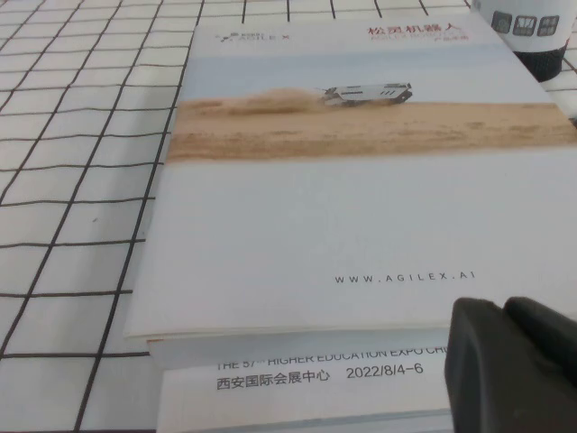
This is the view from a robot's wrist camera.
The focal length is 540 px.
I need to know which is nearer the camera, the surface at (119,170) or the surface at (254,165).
The surface at (254,165)
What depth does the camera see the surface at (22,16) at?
61.9 centimetres
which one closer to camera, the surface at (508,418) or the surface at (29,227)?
The surface at (508,418)
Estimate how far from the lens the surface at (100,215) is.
34.6 centimetres
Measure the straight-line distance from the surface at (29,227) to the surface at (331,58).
22.0 centimetres
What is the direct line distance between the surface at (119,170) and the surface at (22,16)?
35.6 centimetres
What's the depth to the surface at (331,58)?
36.2 centimetres
